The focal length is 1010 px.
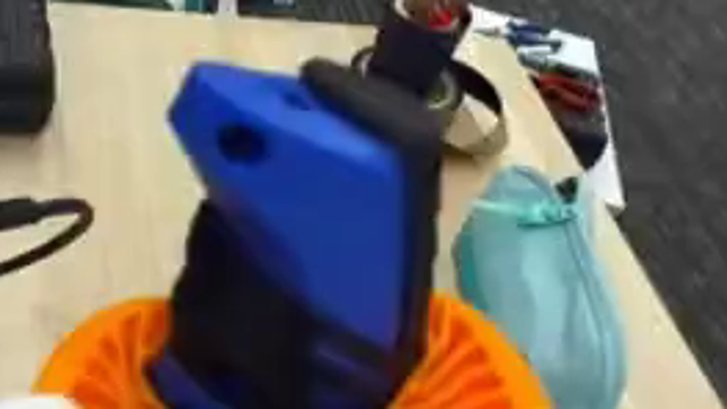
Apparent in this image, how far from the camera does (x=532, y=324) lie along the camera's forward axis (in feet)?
2.252

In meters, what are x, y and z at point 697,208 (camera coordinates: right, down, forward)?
(0.718, 0.011, 2.272)

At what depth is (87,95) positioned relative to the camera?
82.3 cm

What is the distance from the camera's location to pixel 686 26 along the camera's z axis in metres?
2.834

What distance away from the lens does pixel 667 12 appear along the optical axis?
2861 millimetres

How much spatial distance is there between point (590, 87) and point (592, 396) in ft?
2.659

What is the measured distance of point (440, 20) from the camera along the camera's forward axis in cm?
84.0

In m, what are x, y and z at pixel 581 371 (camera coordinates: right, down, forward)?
(0.136, 0.106, 0.649)

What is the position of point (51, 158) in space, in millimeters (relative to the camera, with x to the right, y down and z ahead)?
(-241, -35, 761)

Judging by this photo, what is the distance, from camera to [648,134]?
7.982 ft

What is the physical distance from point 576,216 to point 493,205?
5.8 centimetres

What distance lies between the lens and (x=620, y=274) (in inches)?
33.09

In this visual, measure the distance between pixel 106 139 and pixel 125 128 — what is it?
2.2 centimetres

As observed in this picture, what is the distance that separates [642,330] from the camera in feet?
2.631

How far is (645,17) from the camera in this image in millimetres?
2804
